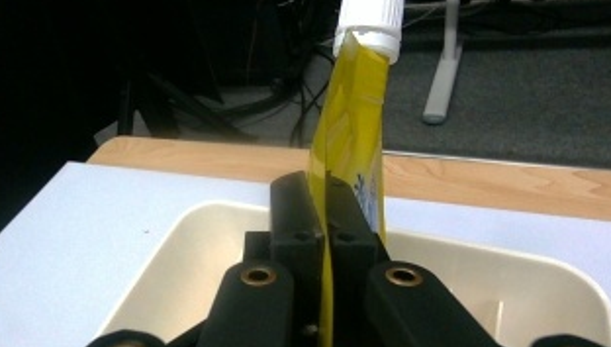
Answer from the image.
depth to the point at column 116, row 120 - 146.7 centimetres
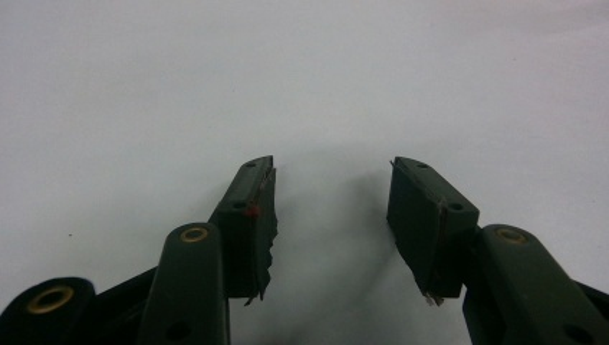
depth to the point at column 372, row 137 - 13.0 centimetres
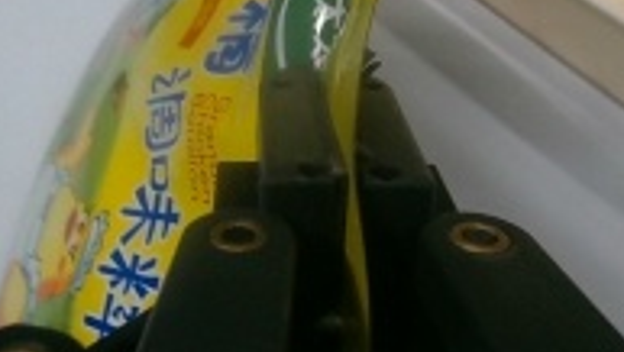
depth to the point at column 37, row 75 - 26.7 centimetres
